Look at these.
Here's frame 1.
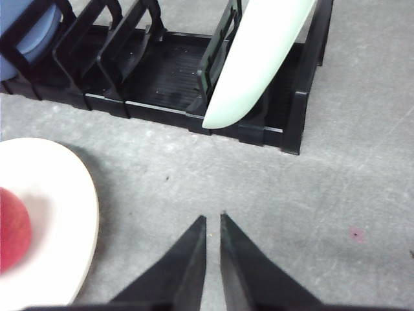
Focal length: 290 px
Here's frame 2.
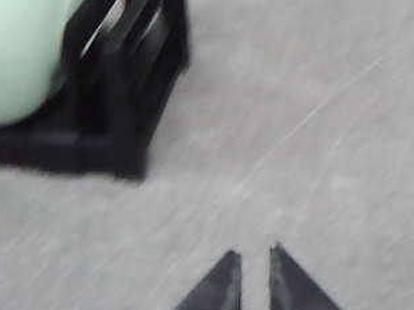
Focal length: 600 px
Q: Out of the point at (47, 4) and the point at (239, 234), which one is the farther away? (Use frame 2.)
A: the point at (239, 234)
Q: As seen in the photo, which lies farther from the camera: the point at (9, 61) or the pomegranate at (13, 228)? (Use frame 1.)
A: the point at (9, 61)
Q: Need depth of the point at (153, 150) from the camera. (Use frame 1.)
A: about 284 mm
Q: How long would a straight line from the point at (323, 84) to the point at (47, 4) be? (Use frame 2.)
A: about 187 mm
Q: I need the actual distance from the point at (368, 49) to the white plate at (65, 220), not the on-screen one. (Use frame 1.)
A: about 334 mm
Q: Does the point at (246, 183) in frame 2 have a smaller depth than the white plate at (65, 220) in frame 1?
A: no
